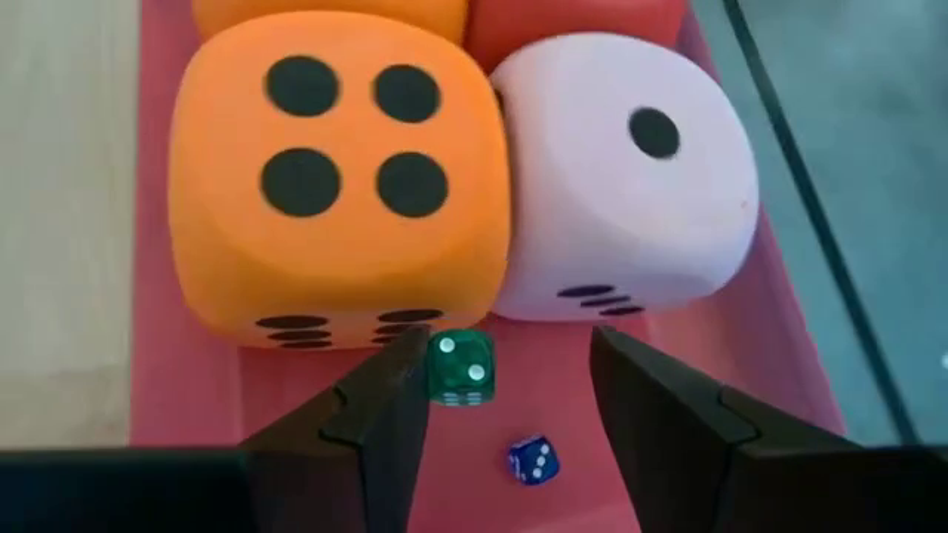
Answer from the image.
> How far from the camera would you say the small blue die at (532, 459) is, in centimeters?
Depth: 17.4 cm.
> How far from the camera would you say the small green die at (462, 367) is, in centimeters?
Depth: 10.2 cm.
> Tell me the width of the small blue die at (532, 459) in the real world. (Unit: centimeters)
1.8 cm or so.
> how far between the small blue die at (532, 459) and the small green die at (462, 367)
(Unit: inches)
They're about 3.5 in apart.
